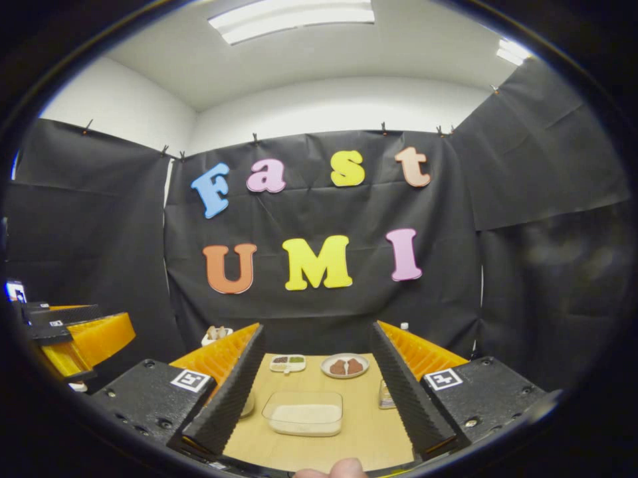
Which is at a greater distance from the camera, the spot at 198,368 or the spot at 432,210? Tell me briefly.
Probably the spot at 432,210.
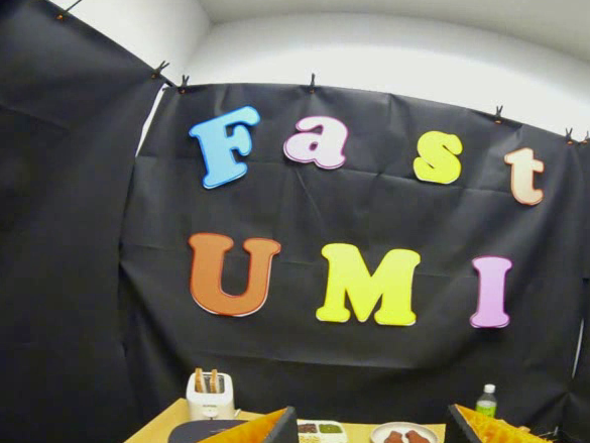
Which is at a greater distance from the camera, the spot at 586,421 or the spot at 379,48? Tell me briefly.
Probably the spot at 379,48.
